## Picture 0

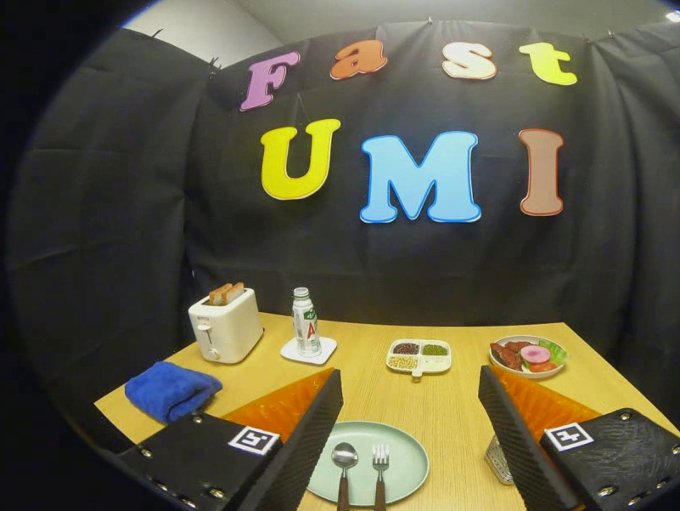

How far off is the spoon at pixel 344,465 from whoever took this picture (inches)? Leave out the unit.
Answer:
11.8
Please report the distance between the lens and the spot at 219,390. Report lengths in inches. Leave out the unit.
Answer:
20.3
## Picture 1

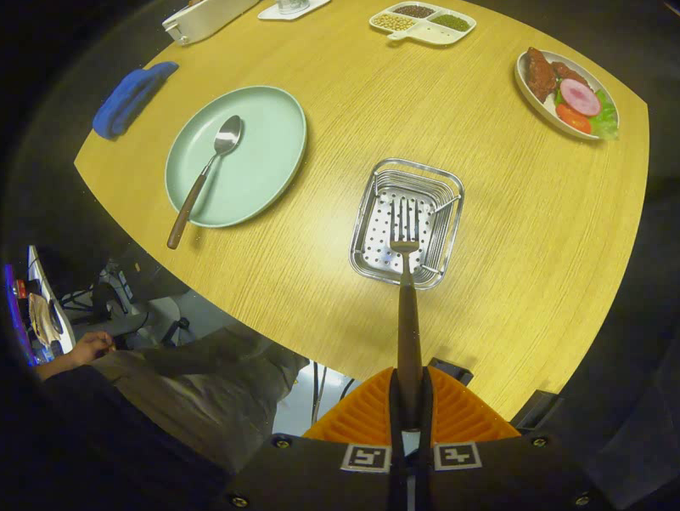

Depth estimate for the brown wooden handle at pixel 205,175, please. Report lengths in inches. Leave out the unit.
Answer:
12.5
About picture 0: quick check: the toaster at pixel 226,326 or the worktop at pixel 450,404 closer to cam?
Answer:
worktop
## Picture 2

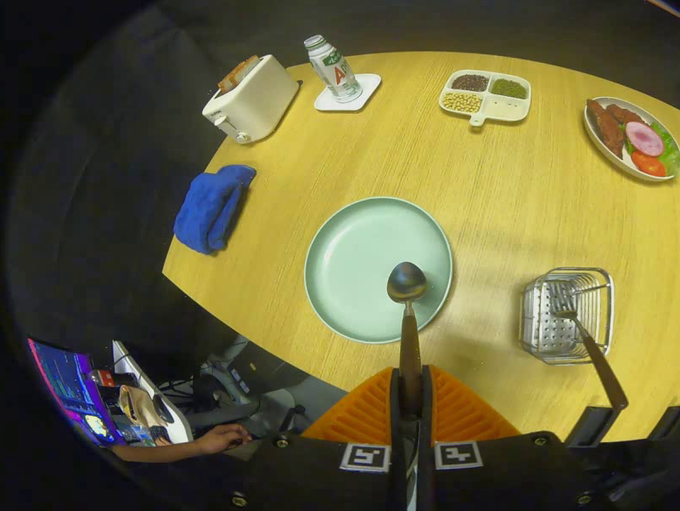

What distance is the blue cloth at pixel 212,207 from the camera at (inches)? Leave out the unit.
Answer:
19.1
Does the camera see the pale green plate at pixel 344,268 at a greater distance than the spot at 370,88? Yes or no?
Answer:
no
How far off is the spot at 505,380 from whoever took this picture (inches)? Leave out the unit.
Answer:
10.0
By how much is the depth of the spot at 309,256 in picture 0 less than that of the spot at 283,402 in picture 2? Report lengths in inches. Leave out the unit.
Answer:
11.9
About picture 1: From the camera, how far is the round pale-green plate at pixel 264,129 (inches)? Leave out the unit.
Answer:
12.5
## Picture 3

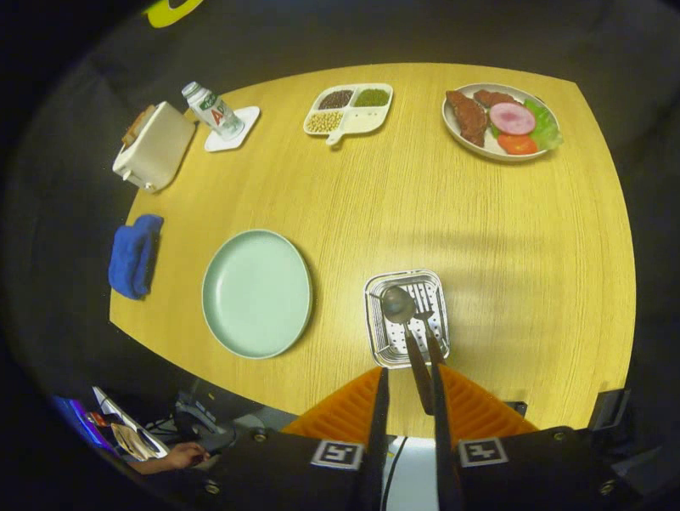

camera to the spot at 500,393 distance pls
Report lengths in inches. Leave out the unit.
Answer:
10.3
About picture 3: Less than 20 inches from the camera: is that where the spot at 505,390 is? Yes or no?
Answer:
yes
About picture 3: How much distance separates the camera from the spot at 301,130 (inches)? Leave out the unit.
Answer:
19.6
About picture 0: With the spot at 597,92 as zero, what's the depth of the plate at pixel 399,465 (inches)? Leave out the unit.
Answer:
-7.0
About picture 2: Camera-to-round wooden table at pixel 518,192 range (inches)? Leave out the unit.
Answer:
12.4
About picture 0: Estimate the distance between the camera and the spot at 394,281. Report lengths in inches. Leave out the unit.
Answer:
33.0
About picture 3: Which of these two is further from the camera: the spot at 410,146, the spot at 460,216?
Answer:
spot at 410,146
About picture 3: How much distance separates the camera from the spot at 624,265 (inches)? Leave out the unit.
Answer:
9.4
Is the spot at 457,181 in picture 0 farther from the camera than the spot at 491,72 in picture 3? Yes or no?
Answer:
yes
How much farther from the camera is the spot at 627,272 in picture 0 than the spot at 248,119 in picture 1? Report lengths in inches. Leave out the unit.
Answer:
8.2
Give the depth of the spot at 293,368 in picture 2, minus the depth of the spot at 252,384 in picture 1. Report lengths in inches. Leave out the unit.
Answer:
16.1
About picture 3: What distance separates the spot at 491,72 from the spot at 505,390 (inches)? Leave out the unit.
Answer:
26.6
